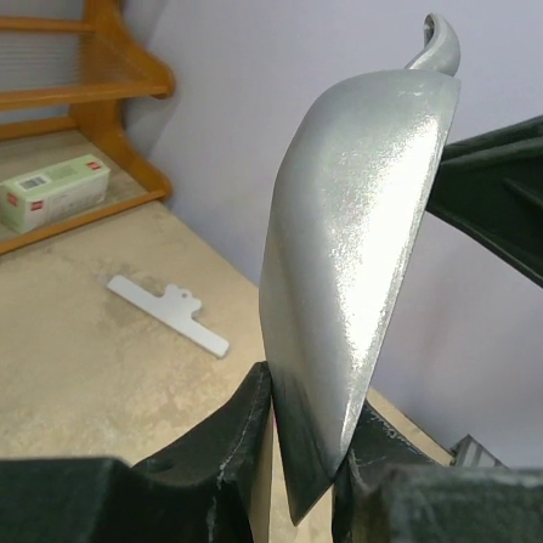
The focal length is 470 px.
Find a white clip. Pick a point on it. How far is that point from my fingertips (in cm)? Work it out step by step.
Where the fingertips would meet: pixel (306, 375), depth ≈ 14.8 cm
White clip: pixel (176, 306), depth ≈ 53.5 cm
Ahead = object depth − fingertip depth = 53.5 − 14.8 = 38.7 cm
Right of the fingertips ≈ -16.9 cm
Down from the fingertips ≈ -1.2 cm
Distance = √(ahead² + right² + down²) = √(38.7² + (-16.9)² + (-1.2)²) = 42.2 cm
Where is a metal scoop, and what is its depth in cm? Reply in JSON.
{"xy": [357, 170], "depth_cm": 10.6}
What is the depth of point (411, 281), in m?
0.562
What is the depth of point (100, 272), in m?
0.530
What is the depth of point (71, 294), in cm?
49.3
